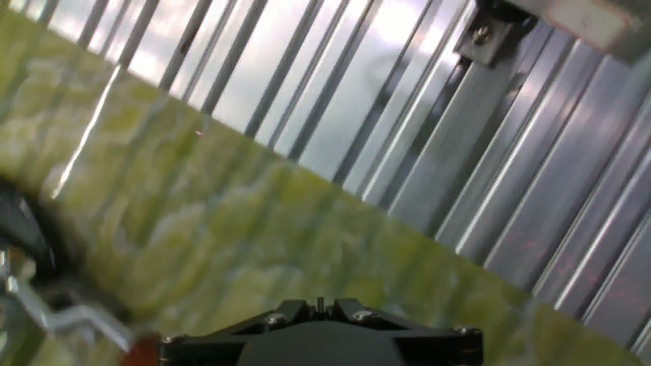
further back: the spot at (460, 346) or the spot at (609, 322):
The spot at (609, 322)
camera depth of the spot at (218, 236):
15 inches
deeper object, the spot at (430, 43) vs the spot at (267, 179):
The spot at (267, 179)
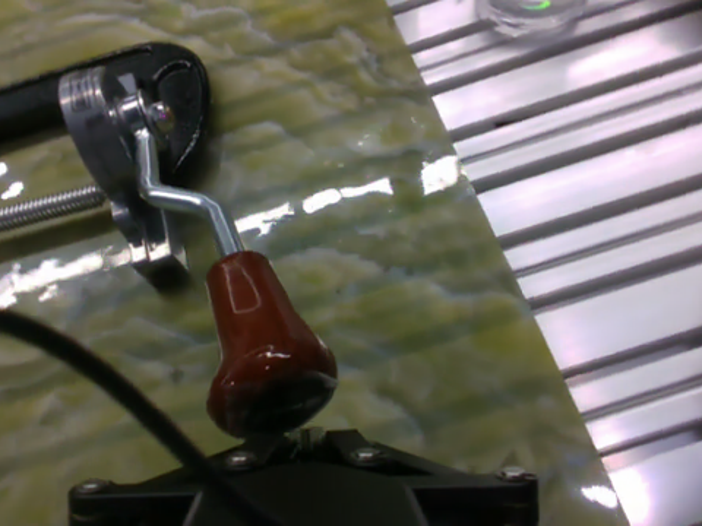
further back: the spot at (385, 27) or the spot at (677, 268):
The spot at (385, 27)
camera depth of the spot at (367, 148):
16 inches
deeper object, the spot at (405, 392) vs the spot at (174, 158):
The spot at (174, 158)
